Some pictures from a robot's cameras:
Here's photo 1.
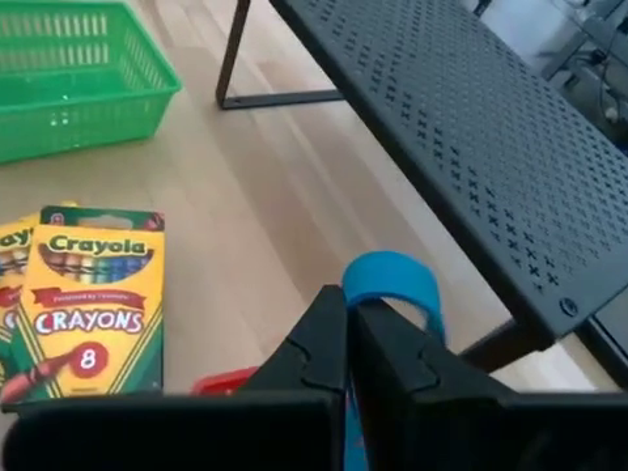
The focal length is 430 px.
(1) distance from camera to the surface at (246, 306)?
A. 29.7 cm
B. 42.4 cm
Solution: A. 29.7 cm
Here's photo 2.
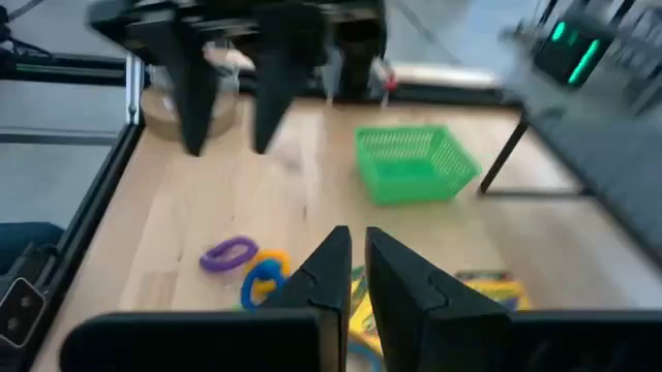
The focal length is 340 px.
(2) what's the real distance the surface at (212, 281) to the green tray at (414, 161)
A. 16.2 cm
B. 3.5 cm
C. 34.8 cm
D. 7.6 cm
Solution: C. 34.8 cm
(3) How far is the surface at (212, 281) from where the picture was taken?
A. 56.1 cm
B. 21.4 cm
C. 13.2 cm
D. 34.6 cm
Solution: D. 34.6 cm
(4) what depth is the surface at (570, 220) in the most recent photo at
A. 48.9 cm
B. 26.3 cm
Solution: A. 48.9 cm
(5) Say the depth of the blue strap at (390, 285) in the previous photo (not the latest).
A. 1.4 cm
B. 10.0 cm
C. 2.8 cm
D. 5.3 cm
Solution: B. 10.0 cm
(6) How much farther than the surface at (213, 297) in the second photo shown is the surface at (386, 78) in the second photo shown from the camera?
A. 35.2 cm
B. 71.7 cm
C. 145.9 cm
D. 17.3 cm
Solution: A. 35.2 cm
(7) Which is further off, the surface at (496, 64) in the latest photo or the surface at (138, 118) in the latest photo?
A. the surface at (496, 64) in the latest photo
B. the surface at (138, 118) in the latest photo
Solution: A. the surface at (496, 64) in the latest photo
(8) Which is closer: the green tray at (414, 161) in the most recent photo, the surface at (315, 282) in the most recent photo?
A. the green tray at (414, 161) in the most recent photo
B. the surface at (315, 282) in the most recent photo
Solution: B. the surface at (315, 282) in the most recent photo
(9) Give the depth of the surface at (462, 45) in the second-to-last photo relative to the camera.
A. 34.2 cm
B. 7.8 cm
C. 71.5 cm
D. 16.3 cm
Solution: A. 34.2 cm
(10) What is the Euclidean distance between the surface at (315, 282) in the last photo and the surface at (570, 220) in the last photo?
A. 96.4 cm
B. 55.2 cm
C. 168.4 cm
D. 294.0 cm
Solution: B. 55.2 cm
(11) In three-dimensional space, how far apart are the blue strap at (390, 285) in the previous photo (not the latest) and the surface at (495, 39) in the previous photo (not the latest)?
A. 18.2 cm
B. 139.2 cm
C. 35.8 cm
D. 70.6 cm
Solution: C. 35.8 cm
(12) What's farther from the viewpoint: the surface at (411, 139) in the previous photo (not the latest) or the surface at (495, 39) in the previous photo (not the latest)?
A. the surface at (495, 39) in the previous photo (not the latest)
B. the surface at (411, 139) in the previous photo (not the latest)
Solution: A. the surface at (495, 39) in the previous photo (not the latest)
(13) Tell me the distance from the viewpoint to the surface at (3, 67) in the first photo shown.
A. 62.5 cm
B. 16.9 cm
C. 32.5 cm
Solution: C. 32.5 cm
